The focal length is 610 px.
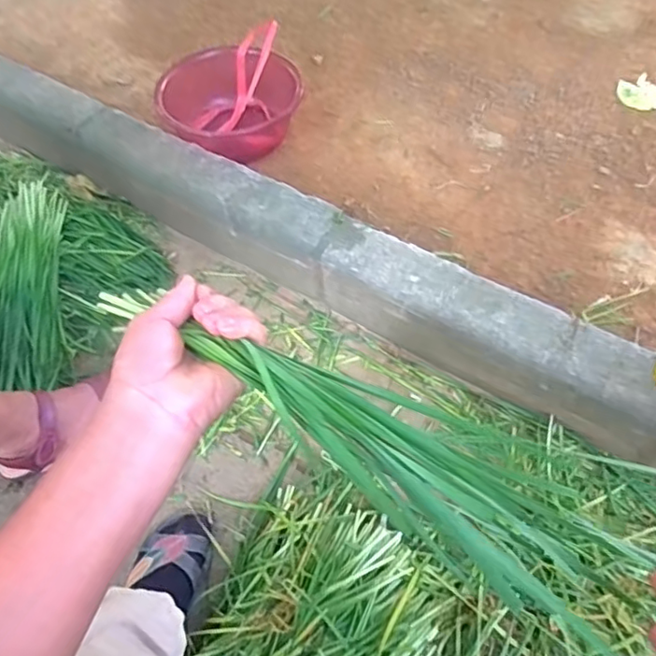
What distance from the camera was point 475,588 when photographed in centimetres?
71.9

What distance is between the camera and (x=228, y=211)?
0.957 m

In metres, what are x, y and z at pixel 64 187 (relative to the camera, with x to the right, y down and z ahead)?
(-0.467, -0.249, 1.069)

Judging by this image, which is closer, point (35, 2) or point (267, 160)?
point (267, 160)

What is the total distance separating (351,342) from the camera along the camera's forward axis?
954 mm

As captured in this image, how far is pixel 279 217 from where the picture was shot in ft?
2.990

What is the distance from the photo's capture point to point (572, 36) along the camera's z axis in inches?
49.07

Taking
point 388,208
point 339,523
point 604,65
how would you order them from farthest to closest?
1. point 604,65
2. point 388,208
3. point 339,523

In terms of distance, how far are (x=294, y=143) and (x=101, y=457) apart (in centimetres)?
88.4

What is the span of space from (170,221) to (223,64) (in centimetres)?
30.6

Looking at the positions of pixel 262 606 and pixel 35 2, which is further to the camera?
pixel 35 2

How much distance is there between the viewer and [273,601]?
2.306 ft

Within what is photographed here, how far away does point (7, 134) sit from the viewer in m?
1.195

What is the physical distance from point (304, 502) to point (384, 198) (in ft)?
1.678

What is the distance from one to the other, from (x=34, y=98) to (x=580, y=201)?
0.967 metres

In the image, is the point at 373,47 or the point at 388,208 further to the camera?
the point at 373,47

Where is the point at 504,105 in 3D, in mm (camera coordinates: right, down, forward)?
(324, -410, 1126)

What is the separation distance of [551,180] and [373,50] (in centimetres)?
48.0

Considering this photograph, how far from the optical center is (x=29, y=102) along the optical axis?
1092mm

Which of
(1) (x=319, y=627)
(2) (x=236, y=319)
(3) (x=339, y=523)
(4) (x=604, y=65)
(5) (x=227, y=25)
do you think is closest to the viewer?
(2) (x=236, y=319)

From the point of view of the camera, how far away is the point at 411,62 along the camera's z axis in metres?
1.216

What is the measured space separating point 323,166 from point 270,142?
0.105 metres

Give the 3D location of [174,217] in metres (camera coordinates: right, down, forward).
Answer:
(-0.272, -0.195, 1.067)
